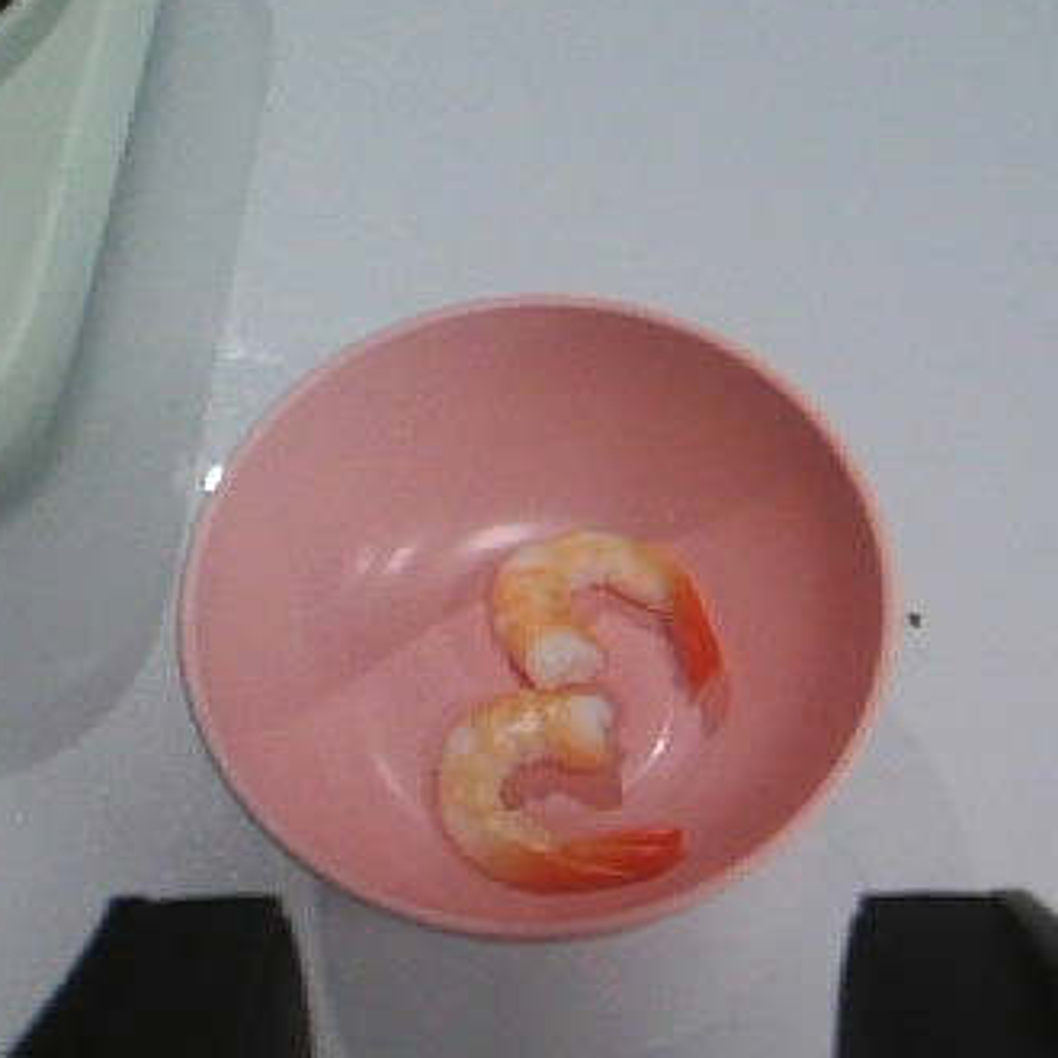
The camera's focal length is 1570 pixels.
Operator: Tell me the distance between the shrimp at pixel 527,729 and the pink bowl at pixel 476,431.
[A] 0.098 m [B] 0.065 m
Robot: [B]
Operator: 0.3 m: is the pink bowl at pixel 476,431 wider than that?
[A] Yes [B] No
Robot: [B]
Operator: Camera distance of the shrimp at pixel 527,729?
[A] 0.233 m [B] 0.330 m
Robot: [B]
